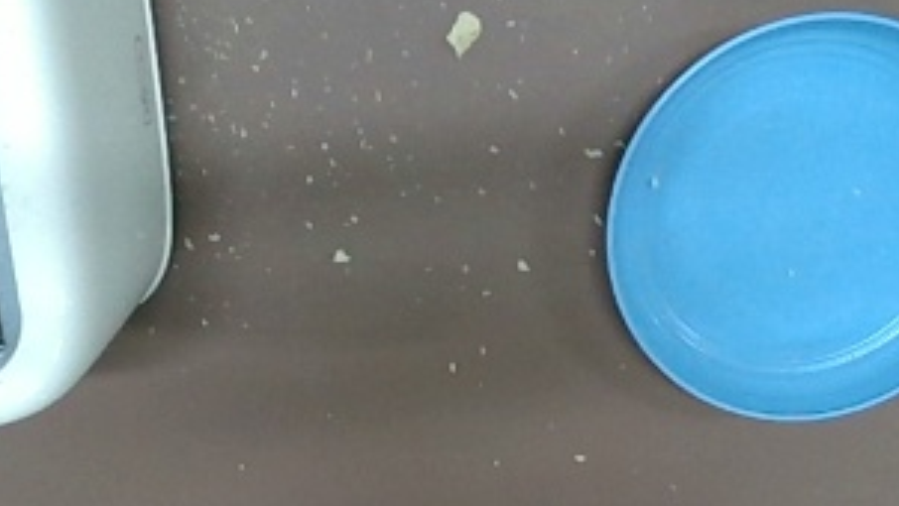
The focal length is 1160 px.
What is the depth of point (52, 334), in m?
0.41
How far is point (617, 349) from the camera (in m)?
0.59
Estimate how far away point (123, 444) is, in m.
0.60
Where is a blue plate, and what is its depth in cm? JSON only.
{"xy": [817, 203], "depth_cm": 55.9}
